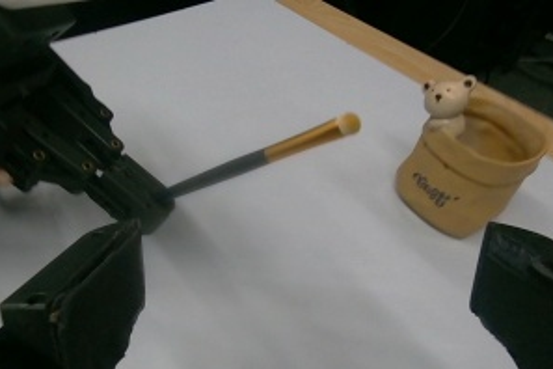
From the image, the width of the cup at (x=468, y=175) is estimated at 0.076 m.
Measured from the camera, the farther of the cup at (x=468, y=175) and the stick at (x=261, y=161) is the cup.
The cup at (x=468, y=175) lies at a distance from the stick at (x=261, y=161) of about 0.160 m.
